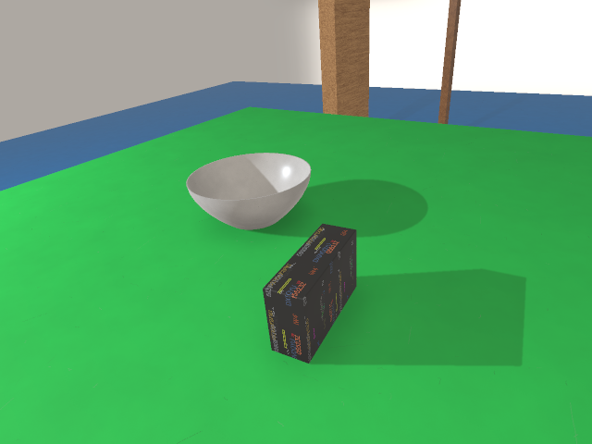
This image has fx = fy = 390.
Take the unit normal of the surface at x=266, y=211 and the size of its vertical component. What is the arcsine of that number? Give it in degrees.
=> 30 deg
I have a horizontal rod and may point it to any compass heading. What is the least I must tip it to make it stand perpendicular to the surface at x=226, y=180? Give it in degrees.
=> 34 deg
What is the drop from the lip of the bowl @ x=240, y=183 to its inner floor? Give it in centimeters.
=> 6.6 centimeters
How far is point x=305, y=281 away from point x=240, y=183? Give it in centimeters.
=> 33.9 centimeters
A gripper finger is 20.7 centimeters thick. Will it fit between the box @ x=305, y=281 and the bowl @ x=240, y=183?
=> No
